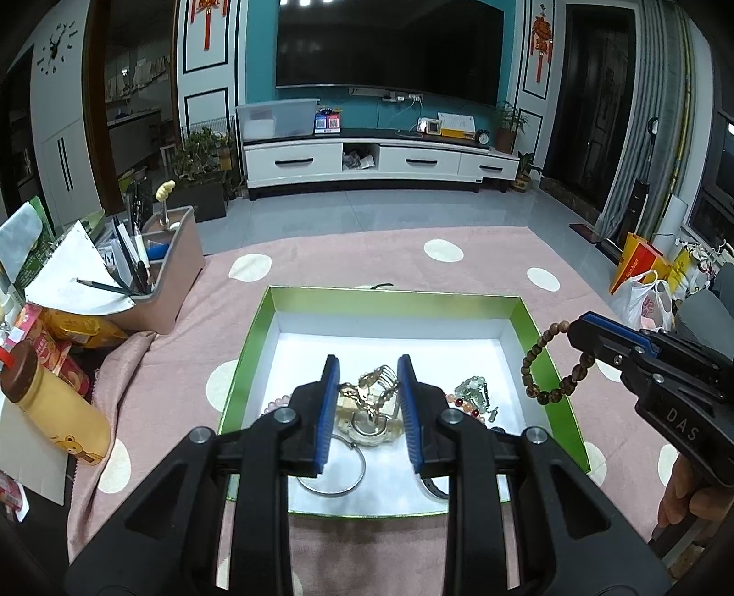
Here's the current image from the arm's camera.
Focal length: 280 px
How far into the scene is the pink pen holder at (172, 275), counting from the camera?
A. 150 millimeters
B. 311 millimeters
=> B
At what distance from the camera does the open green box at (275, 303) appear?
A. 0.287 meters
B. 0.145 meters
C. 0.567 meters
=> A
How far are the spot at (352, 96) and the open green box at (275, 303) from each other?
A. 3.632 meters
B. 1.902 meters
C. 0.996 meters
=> B
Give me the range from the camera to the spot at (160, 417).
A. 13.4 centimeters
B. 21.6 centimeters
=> B
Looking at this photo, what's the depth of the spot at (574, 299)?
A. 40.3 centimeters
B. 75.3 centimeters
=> A
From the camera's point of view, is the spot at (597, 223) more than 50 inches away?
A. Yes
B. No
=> A
